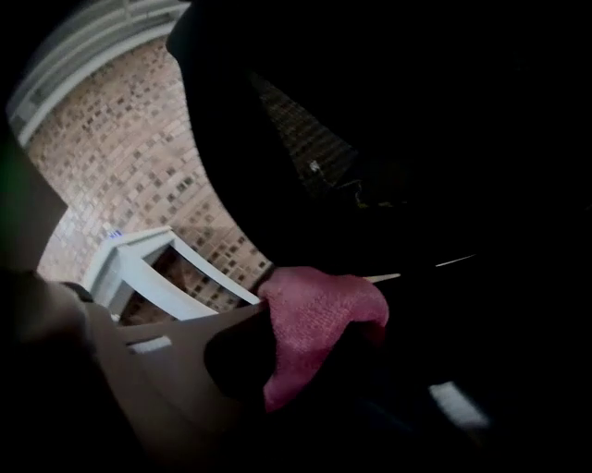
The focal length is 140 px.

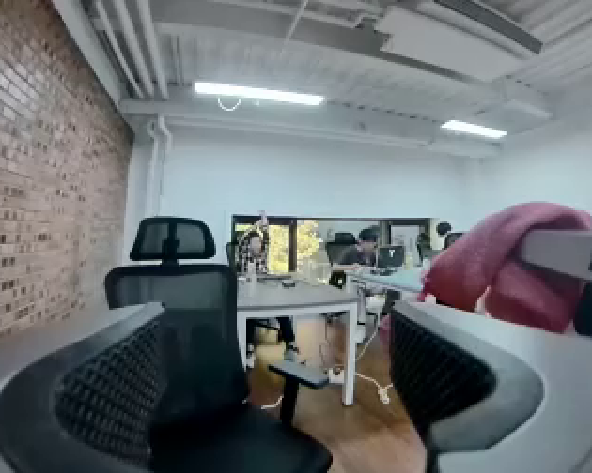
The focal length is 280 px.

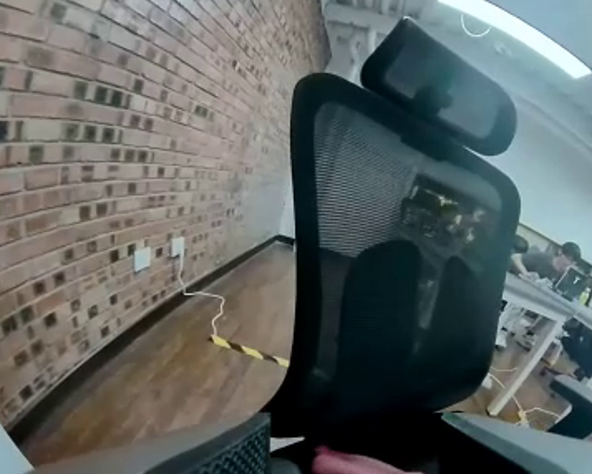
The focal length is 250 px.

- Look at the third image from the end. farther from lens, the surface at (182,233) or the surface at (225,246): the surface at (225,246)
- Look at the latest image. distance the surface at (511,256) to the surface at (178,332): 139cm
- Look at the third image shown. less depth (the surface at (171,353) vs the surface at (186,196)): the surface at (171,353)
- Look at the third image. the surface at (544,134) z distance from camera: 207cm
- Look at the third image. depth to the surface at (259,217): 235cm
